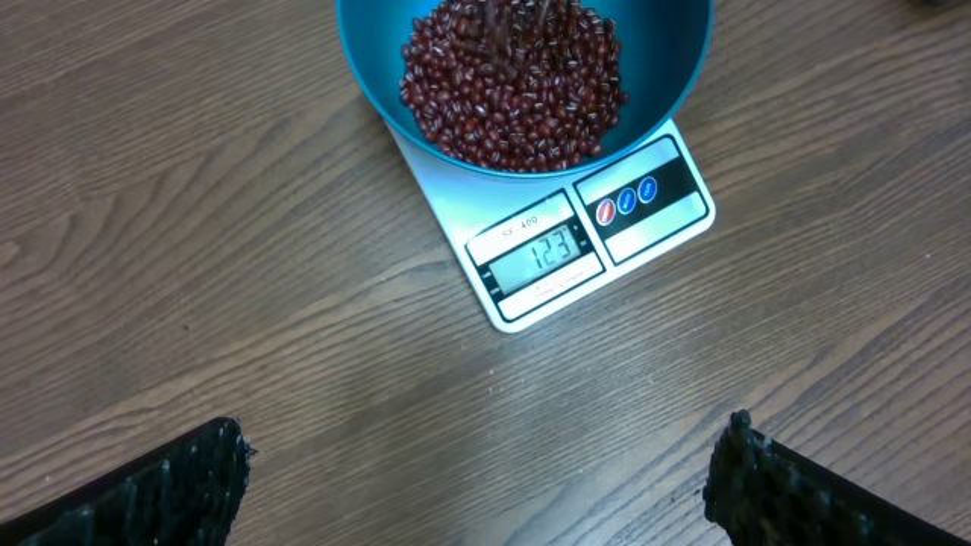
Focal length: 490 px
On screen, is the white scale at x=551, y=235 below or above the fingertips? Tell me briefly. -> The white scale at x=551, y=235 appears above the fingertips in the picture.
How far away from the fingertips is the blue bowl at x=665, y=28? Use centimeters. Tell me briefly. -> My estimate: 24.3 cm.
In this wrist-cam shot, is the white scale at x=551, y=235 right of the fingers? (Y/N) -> Y
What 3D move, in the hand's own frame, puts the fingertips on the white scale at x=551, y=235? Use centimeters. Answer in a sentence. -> You'd move 3.8 cm right, 3.6 cm down and 20.1 cm forward.
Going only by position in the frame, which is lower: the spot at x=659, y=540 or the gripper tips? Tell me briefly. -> In the frame, the spot at x=659, y=540 appears lower than the gripper tips.
